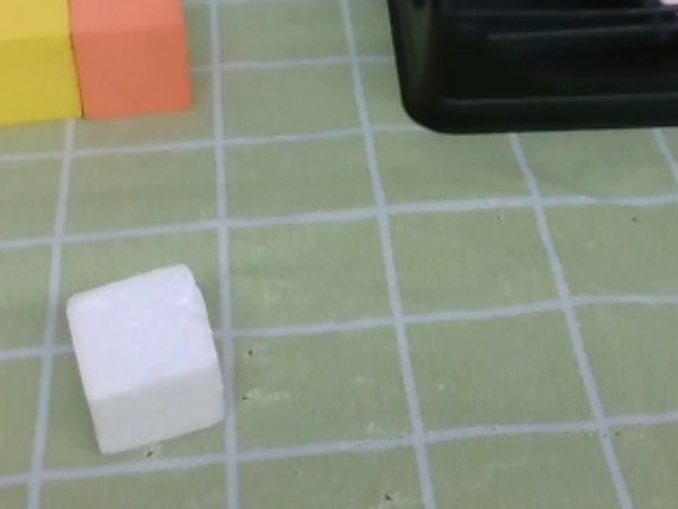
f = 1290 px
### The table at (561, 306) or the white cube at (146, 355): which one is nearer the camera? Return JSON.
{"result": "white cube"}

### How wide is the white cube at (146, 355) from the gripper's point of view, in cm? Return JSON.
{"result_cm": 3.4}

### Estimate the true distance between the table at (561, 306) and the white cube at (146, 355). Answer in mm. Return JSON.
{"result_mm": 126}

